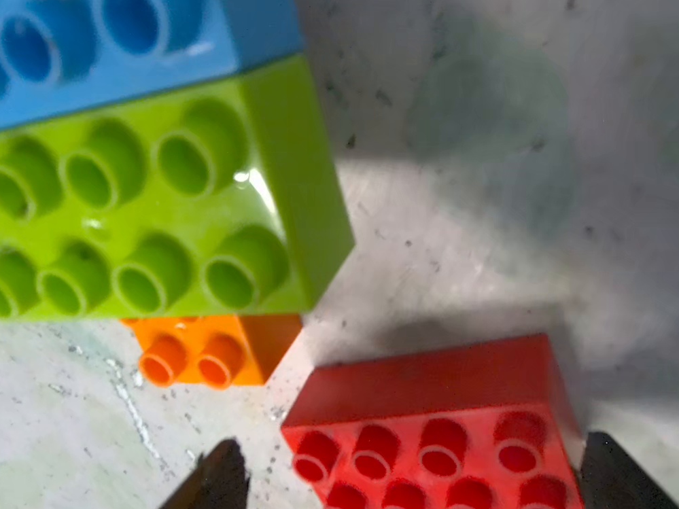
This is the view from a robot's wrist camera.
- Starting from the current fingertip position, how should the arm move in the gripper frame to reach the red studded plastic brick at [435, 450] (meters)?
- Roughly 0.006 m to the right, 0.004 m up and 0.002 m back.
